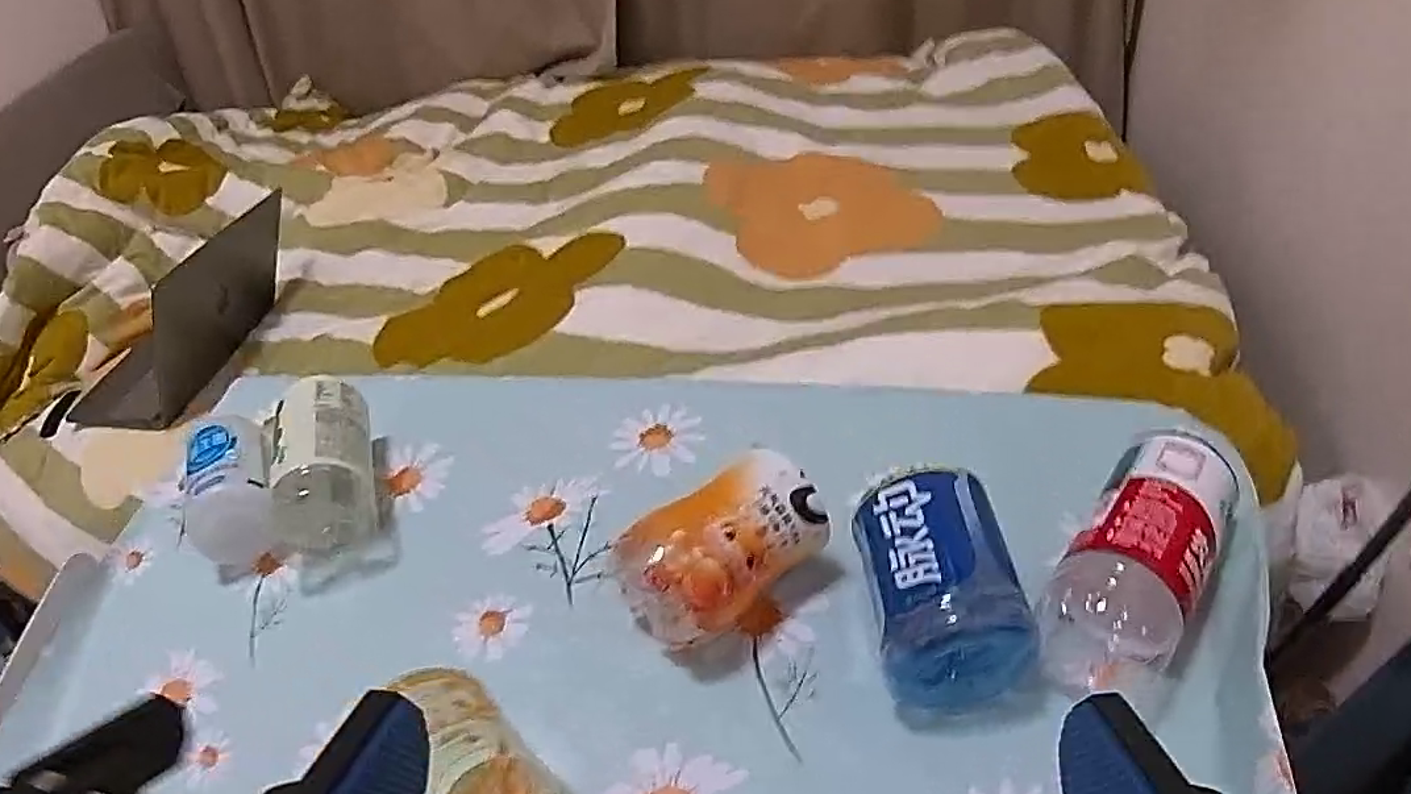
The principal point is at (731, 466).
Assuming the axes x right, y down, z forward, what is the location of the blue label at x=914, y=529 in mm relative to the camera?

(72, 20, 323)

